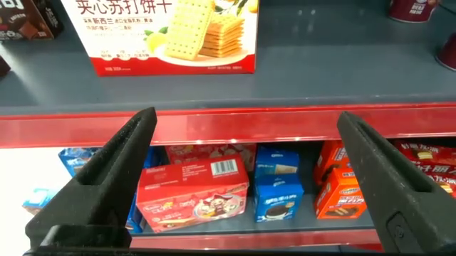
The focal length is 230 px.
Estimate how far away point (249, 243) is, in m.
0.559
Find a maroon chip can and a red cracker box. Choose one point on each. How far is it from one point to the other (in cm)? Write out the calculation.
Maroon chip can: pixel (404, 14), depth ≈ 39.2 cm
Red cracker box: pixel (192, 193), depth ≈ 47.4 cm
Difference in the image plane ≈ 49.0 cm
Depth difference = 47.4 - 39.2 = 8.2 cm
Straight-line distance = √(difference in the image plane² + depth difference²) = √(49.0² + 8.2²) = 49.7 cm
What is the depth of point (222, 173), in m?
0.502
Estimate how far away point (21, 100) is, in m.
0.269
